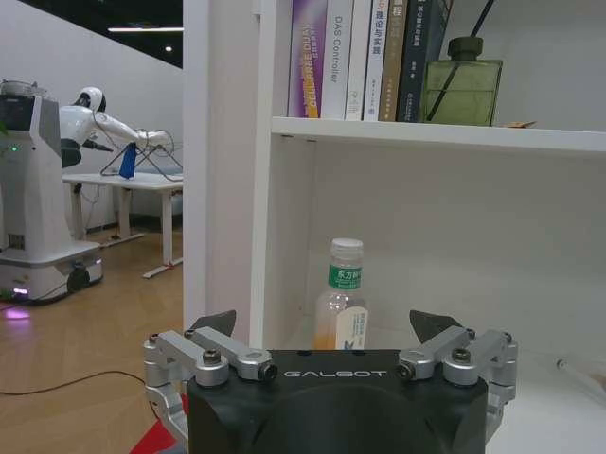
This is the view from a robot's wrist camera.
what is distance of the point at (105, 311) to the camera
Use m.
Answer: approximately 2.315m
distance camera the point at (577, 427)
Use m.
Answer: approximately 0.455m
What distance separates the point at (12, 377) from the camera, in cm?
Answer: approximately 164.2cm
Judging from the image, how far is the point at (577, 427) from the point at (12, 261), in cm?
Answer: approximately 276.8cm
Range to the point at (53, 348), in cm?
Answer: approximately 188.5cm
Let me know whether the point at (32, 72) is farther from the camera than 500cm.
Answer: nope
